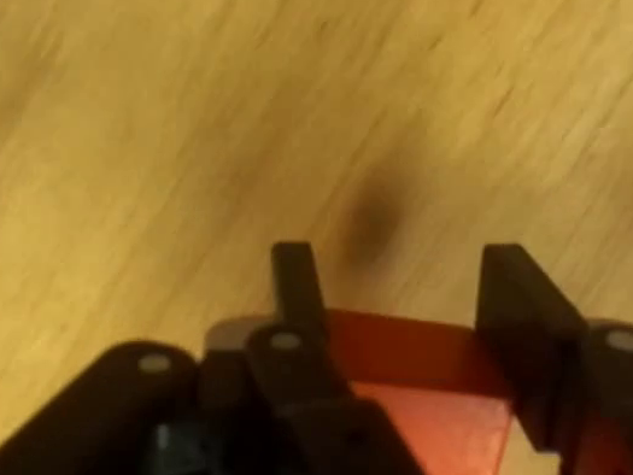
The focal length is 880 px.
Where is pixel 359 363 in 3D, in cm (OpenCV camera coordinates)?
(0.7, 2.1, 15.2)

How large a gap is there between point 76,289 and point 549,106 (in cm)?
11.0

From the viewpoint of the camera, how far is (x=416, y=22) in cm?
18.5

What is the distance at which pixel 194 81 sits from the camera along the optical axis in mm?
184

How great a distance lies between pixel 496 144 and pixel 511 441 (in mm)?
71

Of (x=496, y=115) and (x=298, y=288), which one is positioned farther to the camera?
(x=496, y=115)

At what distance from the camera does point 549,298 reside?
147 millimetres

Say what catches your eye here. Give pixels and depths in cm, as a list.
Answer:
- block (441, 437): 15.0 cm

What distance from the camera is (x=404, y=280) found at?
0.20m

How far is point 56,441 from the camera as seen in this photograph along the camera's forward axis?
101 millimetres

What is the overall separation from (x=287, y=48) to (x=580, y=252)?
7.9cm

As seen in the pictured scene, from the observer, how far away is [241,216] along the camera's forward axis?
0.634 ft

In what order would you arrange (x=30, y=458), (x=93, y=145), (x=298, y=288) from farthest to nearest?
(x=93, y=145), (x=298, y=288), (x=30, y=458)

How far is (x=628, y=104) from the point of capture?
19.3 cm

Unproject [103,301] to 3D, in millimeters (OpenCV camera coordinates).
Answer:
(-48, 15, 196)

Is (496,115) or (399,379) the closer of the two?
(399,379)

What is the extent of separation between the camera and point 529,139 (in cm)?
19.4

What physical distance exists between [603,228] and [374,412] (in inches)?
4.49
